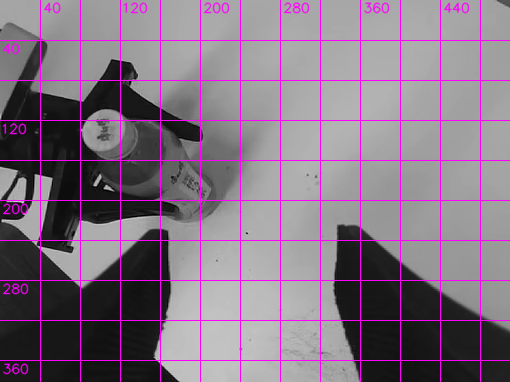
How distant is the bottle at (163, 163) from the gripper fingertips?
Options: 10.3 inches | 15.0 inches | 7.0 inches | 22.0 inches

7.0 inches

